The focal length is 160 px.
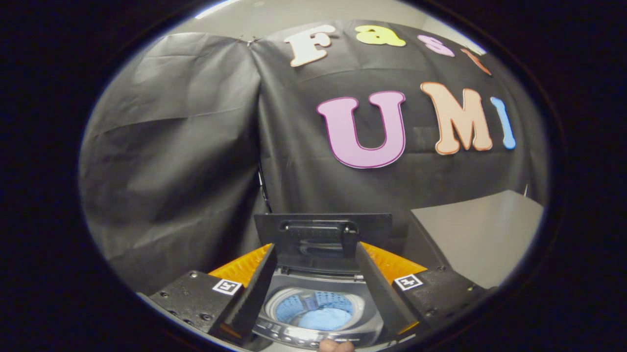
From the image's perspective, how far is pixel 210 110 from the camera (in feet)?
1.260

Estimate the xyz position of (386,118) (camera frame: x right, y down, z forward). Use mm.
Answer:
(225, -239, 446)

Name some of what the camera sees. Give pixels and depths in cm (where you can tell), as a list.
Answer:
- washing machine (318, 313)
- plain grey panel (480, 234)
- lid (323, 239): 33.7 cm
- creased black cloth wall (186, 146): 32.5 cm

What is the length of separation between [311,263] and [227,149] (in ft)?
1.495

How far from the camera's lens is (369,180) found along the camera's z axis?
0.516 m

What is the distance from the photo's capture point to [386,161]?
1.586 feet

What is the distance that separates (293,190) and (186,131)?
1.440 feet

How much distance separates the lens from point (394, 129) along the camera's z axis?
1.470 feet

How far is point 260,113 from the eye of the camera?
0.524m

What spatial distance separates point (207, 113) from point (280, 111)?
0.268 metres

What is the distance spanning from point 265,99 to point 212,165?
35.4 centimetres

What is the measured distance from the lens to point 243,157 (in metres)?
0.496

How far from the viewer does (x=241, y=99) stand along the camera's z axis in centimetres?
46.8

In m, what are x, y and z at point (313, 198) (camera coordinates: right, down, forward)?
(-0.012, 0.069, 0.585)

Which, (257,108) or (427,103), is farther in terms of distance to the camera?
(257,108)

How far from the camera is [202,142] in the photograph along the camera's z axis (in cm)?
36.7

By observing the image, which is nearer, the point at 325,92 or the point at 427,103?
the point at 427,103
